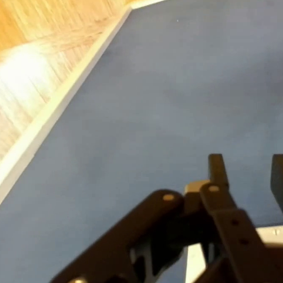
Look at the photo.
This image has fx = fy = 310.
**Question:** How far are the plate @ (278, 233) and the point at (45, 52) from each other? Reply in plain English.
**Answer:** Looks like 146.7 centimetres.

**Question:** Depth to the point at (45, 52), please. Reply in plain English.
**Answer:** It's roughly 151.9 centimetres from the lens.

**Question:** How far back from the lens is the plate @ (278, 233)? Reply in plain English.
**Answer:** Around 25.2 centimetres.

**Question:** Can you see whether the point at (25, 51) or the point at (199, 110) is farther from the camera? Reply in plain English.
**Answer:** The farther one is the point at (25, 51).

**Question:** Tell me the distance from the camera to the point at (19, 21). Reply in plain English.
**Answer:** The depth is 144.8 centimetres.

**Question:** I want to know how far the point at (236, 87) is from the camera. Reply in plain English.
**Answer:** Close to 47.6 centimetres.

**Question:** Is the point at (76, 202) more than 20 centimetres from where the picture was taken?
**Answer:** yes

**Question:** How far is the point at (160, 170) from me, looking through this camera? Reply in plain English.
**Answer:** The camera is 39.3 centimetres from the point at (160, 170).

